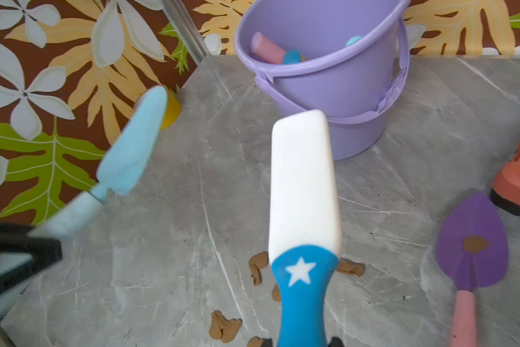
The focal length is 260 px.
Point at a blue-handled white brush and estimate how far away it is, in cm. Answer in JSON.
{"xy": [305, 230], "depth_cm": 11.4}
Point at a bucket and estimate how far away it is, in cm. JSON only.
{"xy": [308, 14], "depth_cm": 37.6}
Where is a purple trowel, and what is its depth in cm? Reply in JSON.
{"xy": [472, 247], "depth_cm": 29.5}
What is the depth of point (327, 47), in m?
0.403
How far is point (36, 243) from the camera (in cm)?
16.6
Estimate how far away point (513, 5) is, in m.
0.383
